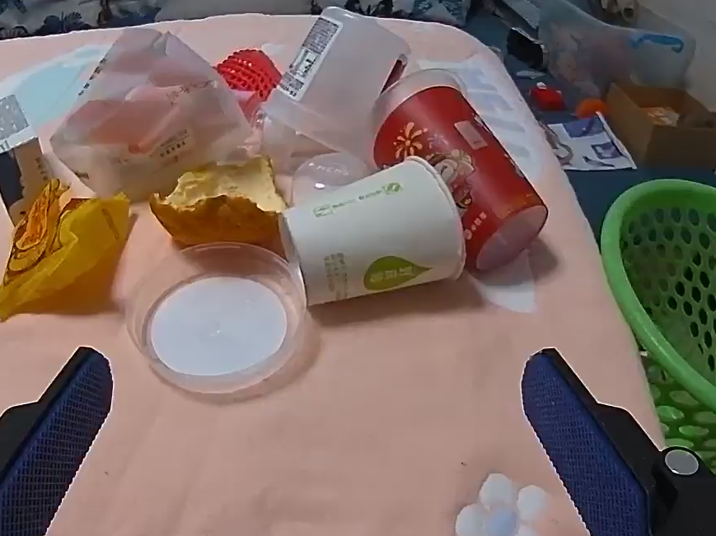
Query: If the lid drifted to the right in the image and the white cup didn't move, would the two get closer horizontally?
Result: yes
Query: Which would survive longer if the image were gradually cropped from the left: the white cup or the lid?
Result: the white cup
